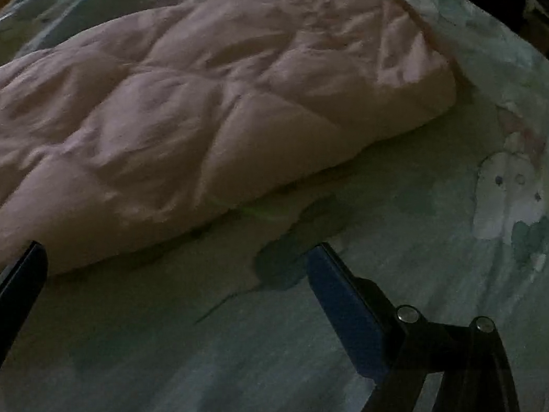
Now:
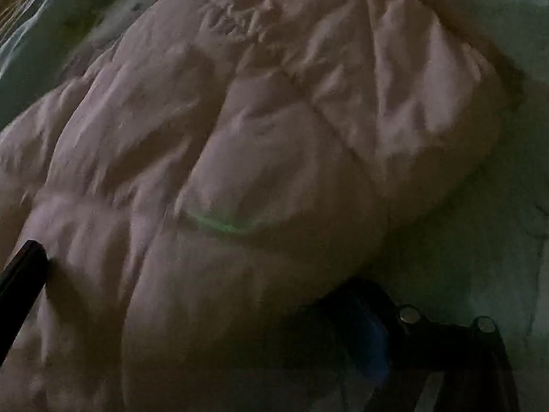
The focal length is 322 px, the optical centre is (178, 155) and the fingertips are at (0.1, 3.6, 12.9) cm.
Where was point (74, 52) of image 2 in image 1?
out of view
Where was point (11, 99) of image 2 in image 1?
[96, 10]
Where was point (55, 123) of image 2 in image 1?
[159, 25]
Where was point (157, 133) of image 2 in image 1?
[253, 40]
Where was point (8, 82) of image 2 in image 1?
out of view
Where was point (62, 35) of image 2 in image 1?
out of view
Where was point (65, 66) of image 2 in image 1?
out of view
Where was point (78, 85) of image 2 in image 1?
[177, 9]
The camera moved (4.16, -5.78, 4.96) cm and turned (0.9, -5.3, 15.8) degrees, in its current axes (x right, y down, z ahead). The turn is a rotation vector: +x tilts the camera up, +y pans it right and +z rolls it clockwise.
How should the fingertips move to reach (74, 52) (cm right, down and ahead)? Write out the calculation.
In image 1: out of view, so can't triangulate
Depth ~ 19.1 cm
Right of the camera ~ -6.7 cm
Down from the camera ~ -6.6 cm
From the fingertips = (right, down, depth) - fingertips = (-6.7, -6.6, 19.1) - (0.1, 3.6, 12.9) = (-6.8, -10.2, 6.2) cm
Between the fingers? no
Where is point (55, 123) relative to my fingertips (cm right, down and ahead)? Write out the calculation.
In image 1: (159, 25)
Lens distortion: small
Without the rotation = (159, 25) rotated by (-0.9, 5.3, -15.8) degrees = (155, 37)
Parallax in x = 155 - 55 = 100 px
Pixels from centre = 155 - 178 = -23 px
Depth = (focal length * move right - pixels from centre * move ahead) / parallax = (322 * 4.16 - (-23) * 4.96) / 100 = (1339.52 - (-114.08)) / 100 = 1453.6 / 100 = 14.5 cm
Right of the camera ~ -5.9 cm
Down from the camera ~ -1.5 cm
From the fingertips = (right, down, depth) - fingertips = (-5.9, -1.5, 14.5) - (0.1, 3.6, 12.9) = (-6.0, -5.1, 1.6) cm
Between the fingers? no
